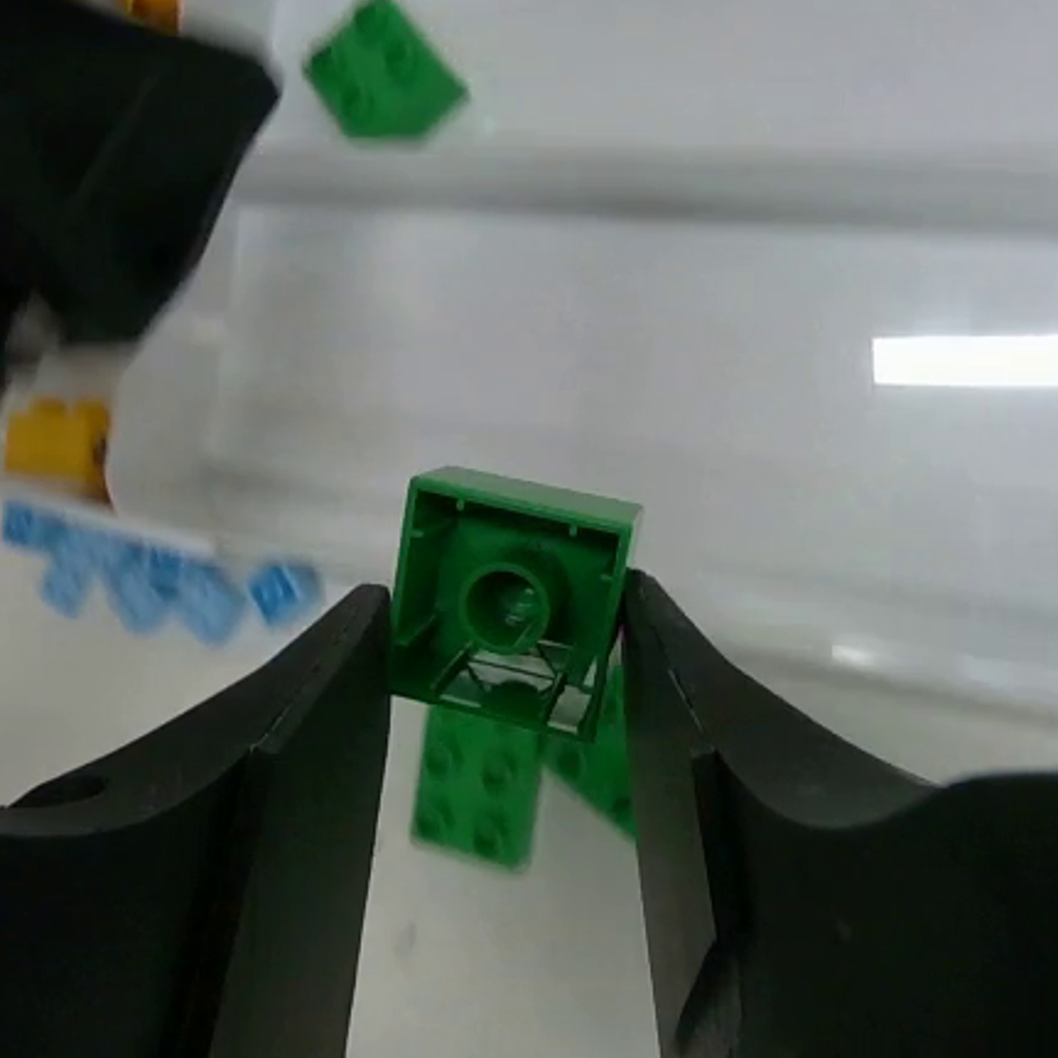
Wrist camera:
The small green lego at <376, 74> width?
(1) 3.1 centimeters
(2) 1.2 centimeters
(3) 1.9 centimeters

(1) 3.1 centimeters

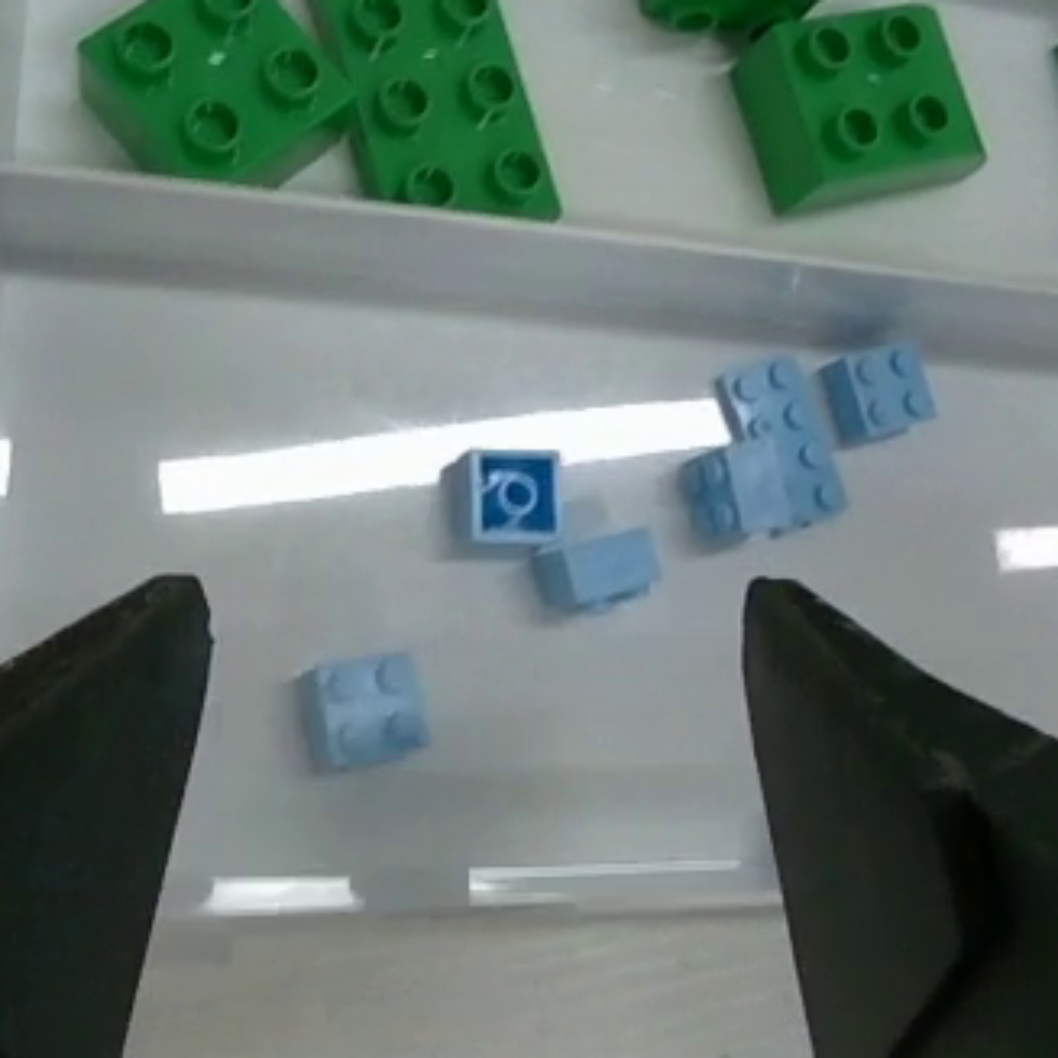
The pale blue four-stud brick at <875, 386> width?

1.9 centimeters

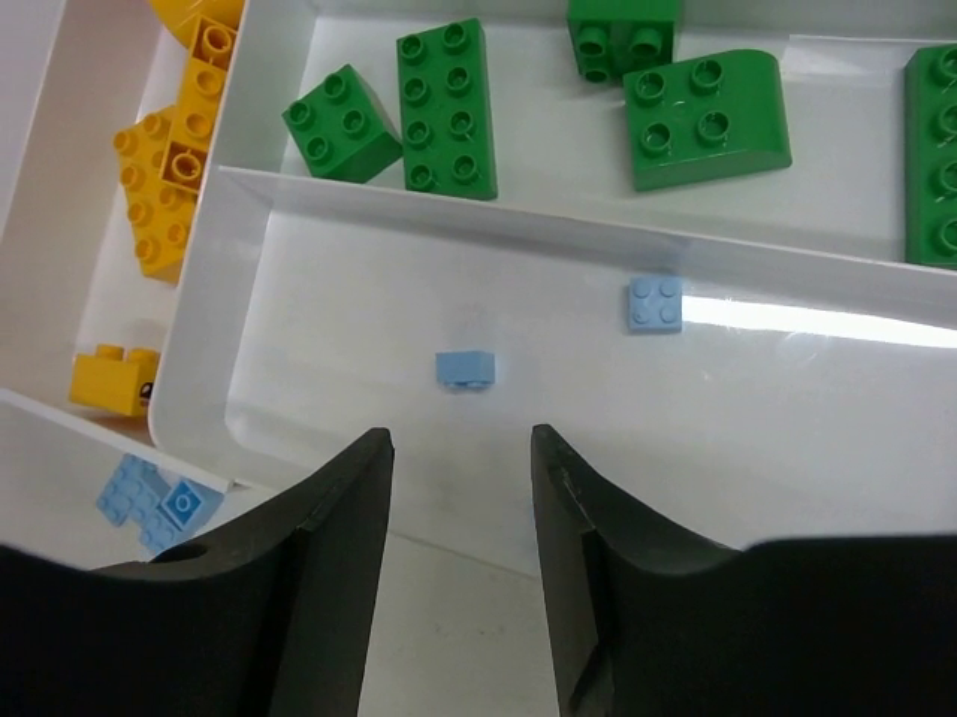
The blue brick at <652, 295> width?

1.6 centimeters

